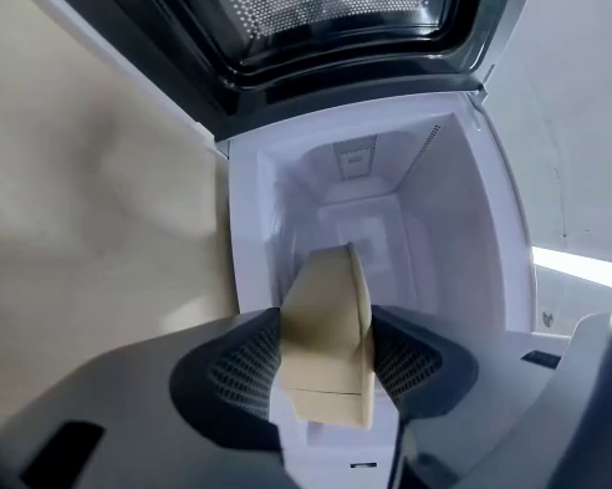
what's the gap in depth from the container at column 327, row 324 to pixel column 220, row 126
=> 37 millimeters
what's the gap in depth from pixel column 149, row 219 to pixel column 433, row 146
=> 50 millimeters
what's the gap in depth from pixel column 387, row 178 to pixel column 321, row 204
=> 83 millimeters
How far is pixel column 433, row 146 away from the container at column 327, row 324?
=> 194 millimeters
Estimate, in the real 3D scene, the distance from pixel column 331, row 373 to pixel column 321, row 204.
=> 331 millimeters
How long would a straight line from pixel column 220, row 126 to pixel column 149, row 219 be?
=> 89 millimeters
